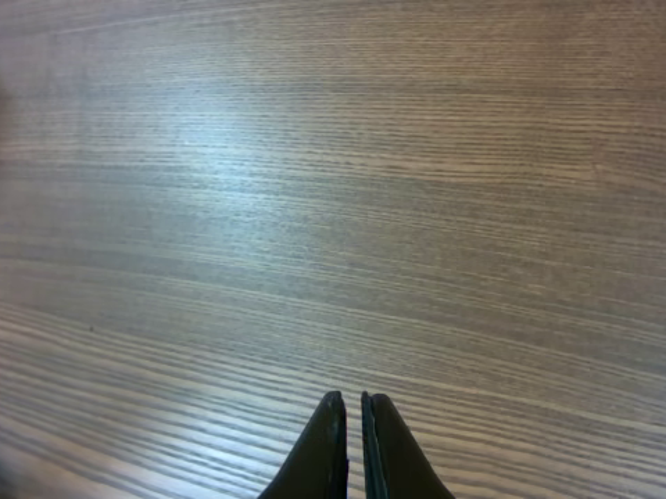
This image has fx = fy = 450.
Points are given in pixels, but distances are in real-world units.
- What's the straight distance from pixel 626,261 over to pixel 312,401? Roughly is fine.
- Approx. 20 centimetres.
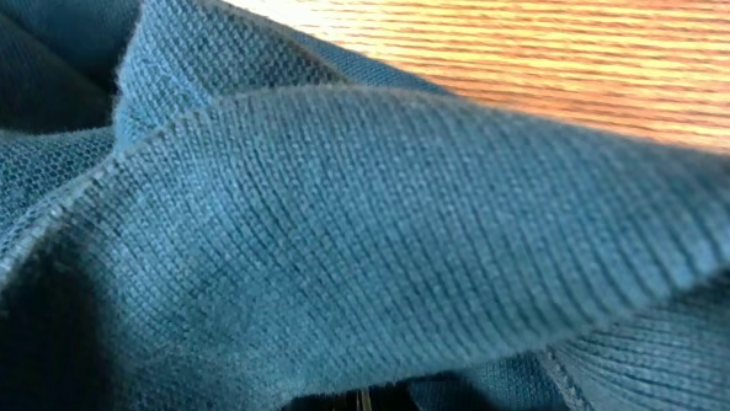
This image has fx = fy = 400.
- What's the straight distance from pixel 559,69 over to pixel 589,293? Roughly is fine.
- Approx. 6 centimetres.
